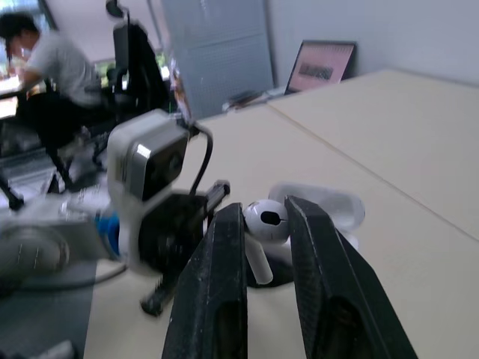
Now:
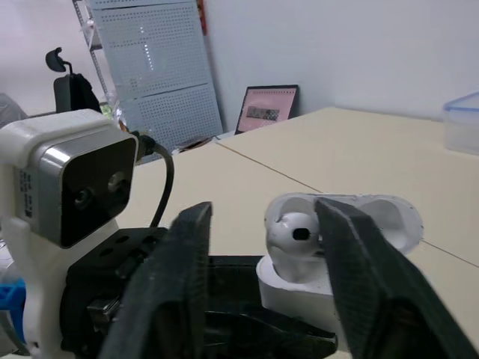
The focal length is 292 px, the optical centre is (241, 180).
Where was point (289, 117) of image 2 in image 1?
[343, 77]
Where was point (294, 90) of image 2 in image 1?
[351, 47]
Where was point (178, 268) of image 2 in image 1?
on the gripper
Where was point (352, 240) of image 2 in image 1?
on the gripper
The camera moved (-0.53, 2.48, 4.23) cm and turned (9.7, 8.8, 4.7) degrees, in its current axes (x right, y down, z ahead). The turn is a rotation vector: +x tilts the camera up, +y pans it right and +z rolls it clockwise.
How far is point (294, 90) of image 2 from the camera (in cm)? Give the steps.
Match in image 1: (351, 47)
Lens distortion: small
With the camera's turn undone = (351, 47) rotated by (-9.7, -8.8, -4.7) degrees = (289, 101)
Parallax in y = 101 − 90 = 11 px
Pixels from centre = 101 − 180 = -79 px
Depth = (focal length × move down − pixels from centre × move ahead) ÷ parallax = (292 × 2.48 − (-79) × 4.23) ÷ 11 = (724.16 − (-334.17)) ÷ 11 = 1058.33 ÷ 11 = 96.2 cm
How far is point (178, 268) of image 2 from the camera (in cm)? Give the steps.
Match in image 1: it moves with the camera, so can't triangulate
Depth ≈ 6.3 cm
